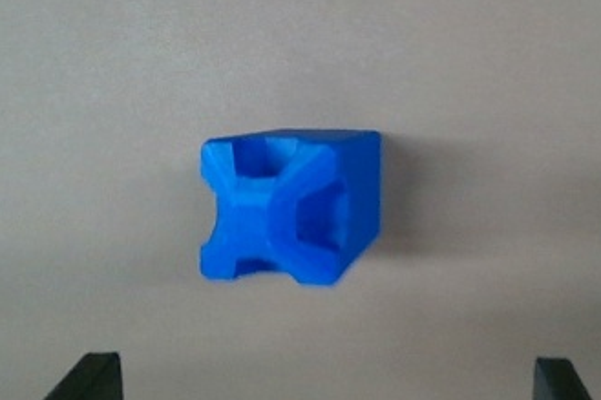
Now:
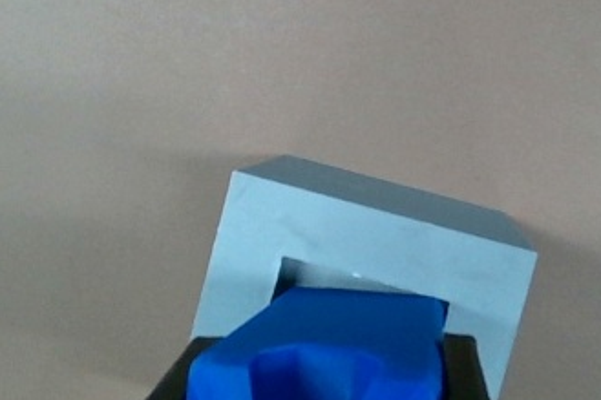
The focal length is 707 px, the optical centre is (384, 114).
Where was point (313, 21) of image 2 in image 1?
out of view
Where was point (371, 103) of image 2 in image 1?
out of view
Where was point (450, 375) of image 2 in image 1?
on the gripper
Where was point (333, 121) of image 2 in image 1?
out of view
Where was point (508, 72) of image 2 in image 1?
out of view
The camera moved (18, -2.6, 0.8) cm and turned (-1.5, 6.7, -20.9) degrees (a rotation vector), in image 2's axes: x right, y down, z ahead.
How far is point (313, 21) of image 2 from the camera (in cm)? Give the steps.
In image 1: out of view, so can't triangulate
Depth by eye ≈ 27.6 cm
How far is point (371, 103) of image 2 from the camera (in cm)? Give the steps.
In image 1: out of view, so can't triangulate
Depth by eye ≈ 27.6 cm
